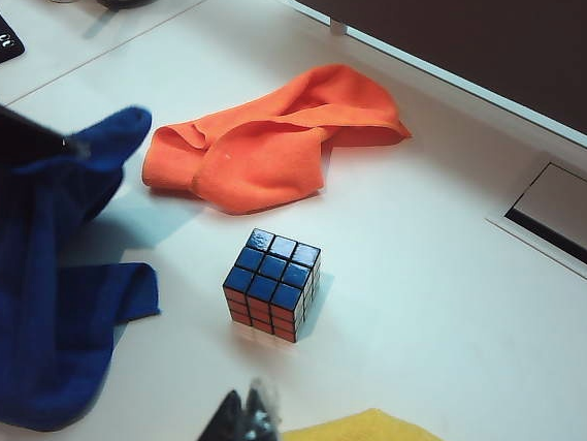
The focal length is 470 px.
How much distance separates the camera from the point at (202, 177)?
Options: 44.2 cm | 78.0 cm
44.2 cm
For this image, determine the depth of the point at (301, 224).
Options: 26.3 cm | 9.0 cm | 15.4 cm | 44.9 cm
44.9 cm
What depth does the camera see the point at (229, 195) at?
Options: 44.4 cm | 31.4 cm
44.4 cm
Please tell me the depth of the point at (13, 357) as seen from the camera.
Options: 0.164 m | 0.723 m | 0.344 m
0.344 m
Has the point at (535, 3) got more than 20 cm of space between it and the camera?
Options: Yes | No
Yes
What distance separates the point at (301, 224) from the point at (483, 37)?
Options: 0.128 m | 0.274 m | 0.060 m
0.274 m
